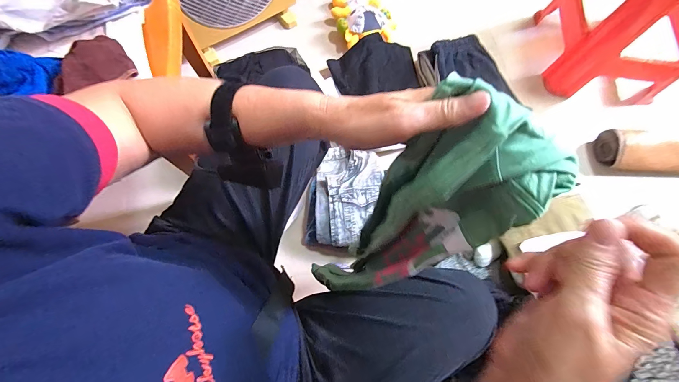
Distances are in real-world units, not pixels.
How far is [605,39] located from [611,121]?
11.03 inches

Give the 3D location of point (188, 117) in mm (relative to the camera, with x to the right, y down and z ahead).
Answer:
(-143, -70, 291)

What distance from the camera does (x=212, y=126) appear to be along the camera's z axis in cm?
28.9

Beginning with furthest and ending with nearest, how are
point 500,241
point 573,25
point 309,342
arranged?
point 573,25
point 500,241
point 309,342

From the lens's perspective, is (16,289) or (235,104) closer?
(16,289)

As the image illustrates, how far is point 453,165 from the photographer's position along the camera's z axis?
233mm

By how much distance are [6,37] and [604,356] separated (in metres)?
0.751

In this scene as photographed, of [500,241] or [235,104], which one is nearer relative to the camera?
[235,104]

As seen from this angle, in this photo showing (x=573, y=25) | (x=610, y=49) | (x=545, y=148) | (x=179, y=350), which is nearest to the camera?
(x=545, y=148)

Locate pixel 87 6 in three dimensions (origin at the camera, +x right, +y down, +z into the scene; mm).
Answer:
(-345, -253, 420)

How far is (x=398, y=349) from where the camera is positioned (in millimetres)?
411

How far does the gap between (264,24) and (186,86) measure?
0.813 m

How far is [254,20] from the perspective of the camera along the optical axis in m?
0.931

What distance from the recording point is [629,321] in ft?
0.565

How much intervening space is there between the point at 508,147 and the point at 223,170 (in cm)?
27.3

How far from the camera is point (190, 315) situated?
25.8cm

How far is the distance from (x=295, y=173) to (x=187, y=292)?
255 millimetres

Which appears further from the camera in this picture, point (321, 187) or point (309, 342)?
point (321, 187)

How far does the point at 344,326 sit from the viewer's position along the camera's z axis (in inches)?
17.45

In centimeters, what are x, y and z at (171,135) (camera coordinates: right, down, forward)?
(-16.6, -5.4, 30.3)

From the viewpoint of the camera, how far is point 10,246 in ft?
0.607

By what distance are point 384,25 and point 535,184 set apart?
881 mm

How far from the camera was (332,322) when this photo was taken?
0.450 metres
